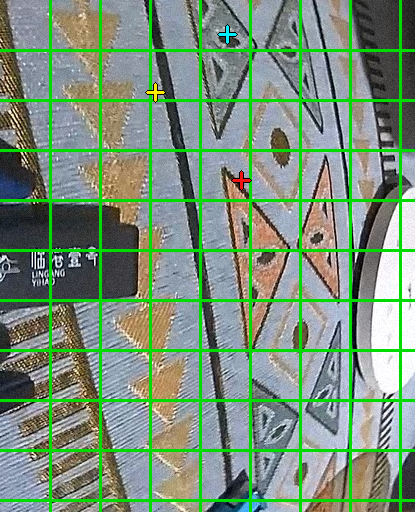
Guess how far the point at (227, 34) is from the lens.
Roughly 182 mm from the viewpoint.
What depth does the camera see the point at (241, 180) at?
Estimated at 193 mm.
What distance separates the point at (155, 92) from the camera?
Estimated at 157 mm.
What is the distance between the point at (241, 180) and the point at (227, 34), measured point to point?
Around 65 mm.
